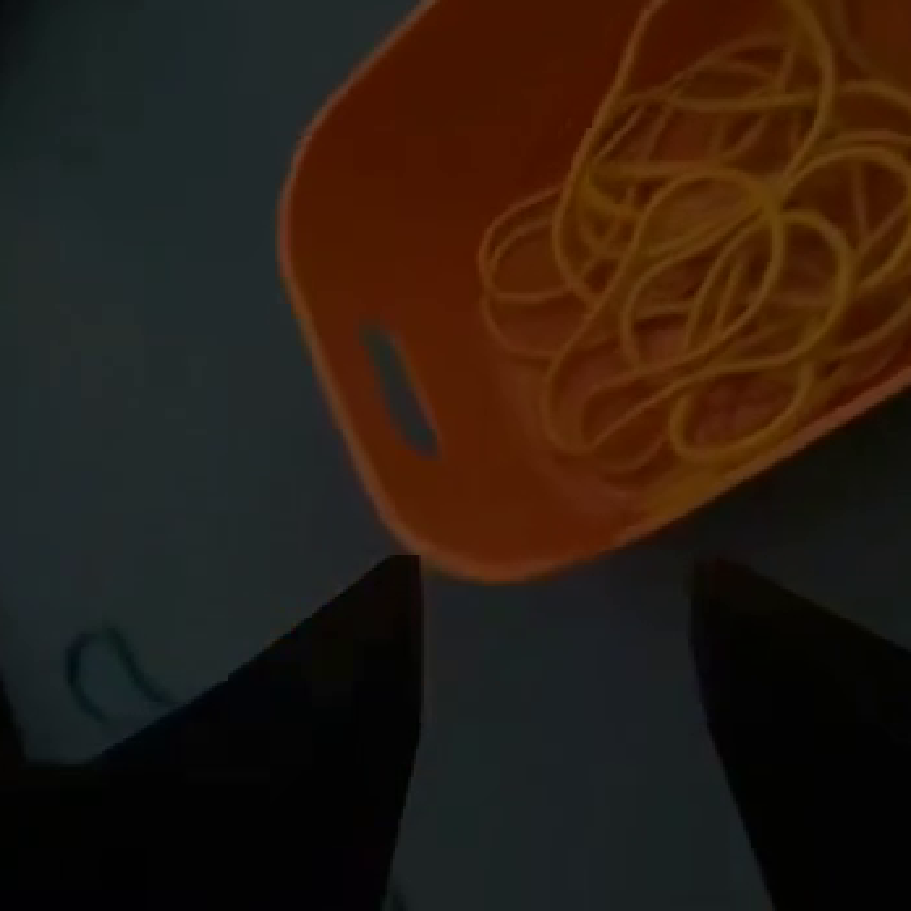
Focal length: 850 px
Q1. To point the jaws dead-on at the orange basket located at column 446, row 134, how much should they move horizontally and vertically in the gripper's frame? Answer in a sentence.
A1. You point straight at the orange basket after moving 20 mm to the left and 54 mm up.

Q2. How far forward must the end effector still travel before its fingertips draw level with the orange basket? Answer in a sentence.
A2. Along the gripper's pointing direction, the orange basket lies ahead of the fingertips by 95 mm.

